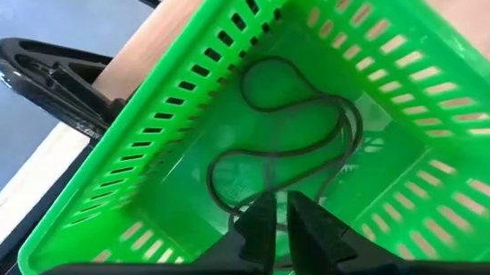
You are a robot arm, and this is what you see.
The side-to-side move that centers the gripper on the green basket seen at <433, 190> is 2.4 in to the right.
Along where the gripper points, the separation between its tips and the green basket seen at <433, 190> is 0.3 in.
